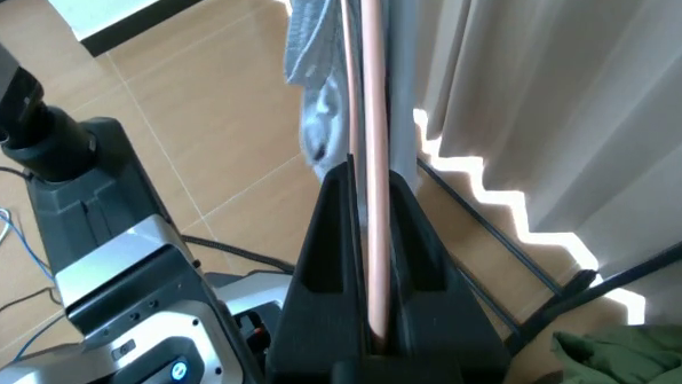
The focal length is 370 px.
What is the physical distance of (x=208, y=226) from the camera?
120.7 cm

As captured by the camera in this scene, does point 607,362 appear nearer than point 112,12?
Yes

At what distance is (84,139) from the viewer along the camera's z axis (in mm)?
478

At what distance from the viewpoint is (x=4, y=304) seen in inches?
44.21

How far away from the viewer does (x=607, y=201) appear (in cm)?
86.7

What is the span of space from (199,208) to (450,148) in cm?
84.9

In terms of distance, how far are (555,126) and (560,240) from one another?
1.243 feet

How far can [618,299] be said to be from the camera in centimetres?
93.9

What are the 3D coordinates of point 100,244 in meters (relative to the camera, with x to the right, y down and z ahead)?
(-0.298, 0.065, 0.446)

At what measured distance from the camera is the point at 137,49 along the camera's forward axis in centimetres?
162.9

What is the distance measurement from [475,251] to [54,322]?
1265mm

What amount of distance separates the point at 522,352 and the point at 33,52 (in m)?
2.339

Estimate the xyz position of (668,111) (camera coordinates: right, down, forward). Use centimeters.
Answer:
(55.6, -13.6, 62.4)

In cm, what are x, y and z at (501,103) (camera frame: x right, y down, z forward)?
(39.3, -21.6, 90.4)

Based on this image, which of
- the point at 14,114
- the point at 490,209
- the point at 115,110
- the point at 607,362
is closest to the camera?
the point at 14,114

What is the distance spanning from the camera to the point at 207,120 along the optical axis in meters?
1.400

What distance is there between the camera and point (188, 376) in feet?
1.275

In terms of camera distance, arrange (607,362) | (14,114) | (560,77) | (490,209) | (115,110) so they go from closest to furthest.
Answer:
(14,114)
(607,362)
(560,77)
(490,209)
(115,110)

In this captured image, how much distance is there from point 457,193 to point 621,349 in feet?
2.095

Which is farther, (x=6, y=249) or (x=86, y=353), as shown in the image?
(x=6, y=249)

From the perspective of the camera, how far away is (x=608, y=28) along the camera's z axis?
590 millimetres

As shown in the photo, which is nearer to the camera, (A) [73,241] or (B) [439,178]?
(A) [73,241]

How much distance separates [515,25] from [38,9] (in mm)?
2311
